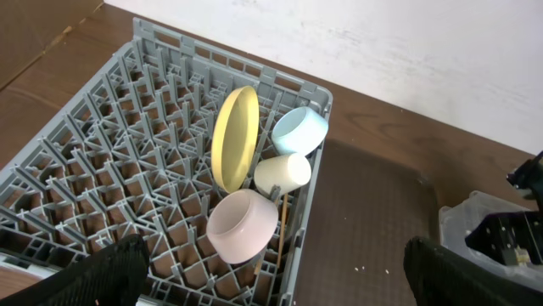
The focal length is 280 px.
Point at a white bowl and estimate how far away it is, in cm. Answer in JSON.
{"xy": [300, 130], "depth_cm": 50.4}
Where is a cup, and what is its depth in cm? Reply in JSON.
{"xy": [243, 218], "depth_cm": 39.8}
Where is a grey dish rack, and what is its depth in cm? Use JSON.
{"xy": [108, 178], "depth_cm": 50.0}
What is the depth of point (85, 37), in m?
0.677
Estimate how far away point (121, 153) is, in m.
0.525
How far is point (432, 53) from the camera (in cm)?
63.4
